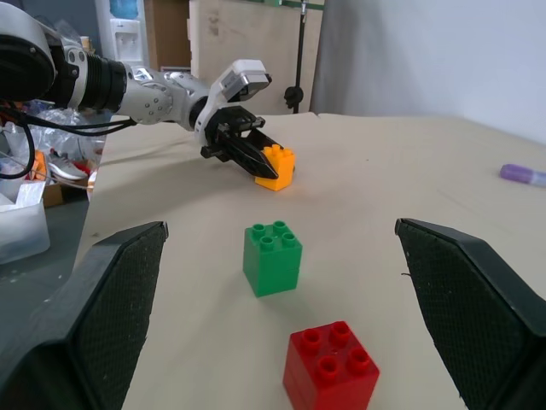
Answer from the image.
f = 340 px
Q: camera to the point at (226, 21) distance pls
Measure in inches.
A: I'd say 37.0 in.
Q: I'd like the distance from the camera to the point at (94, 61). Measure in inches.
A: Looks like 13.1 in.
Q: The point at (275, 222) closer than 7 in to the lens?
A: no
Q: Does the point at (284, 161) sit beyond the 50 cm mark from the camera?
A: no
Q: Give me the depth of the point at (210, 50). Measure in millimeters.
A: About 964 mm from the camera.
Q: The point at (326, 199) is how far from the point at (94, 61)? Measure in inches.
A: approx 11.0 in
